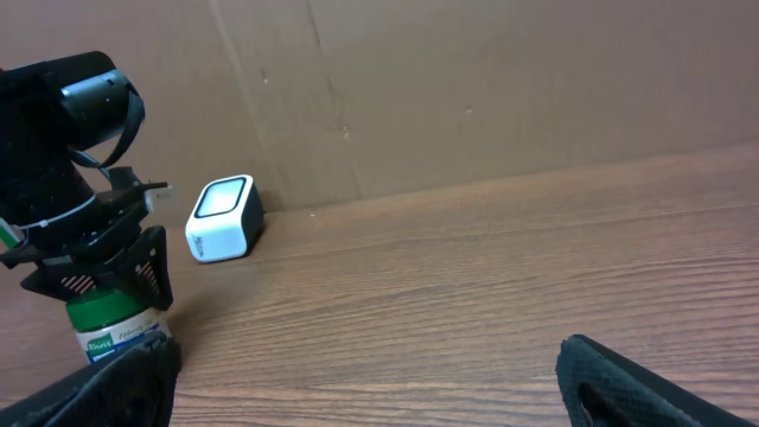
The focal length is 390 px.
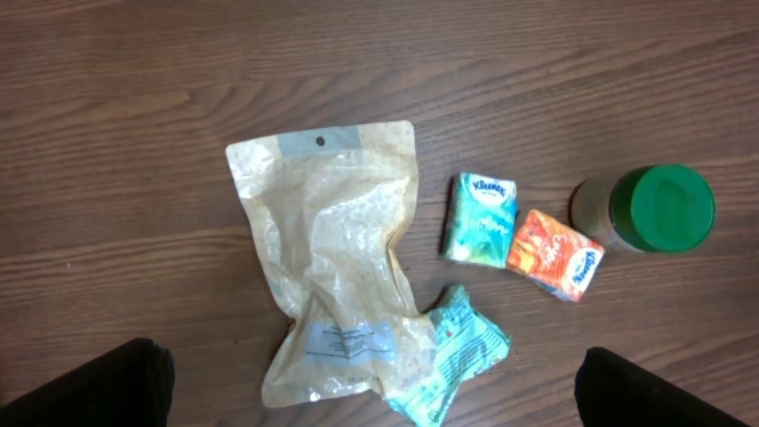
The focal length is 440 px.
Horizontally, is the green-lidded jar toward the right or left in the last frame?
Right.
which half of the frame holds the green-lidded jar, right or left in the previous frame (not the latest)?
Left.
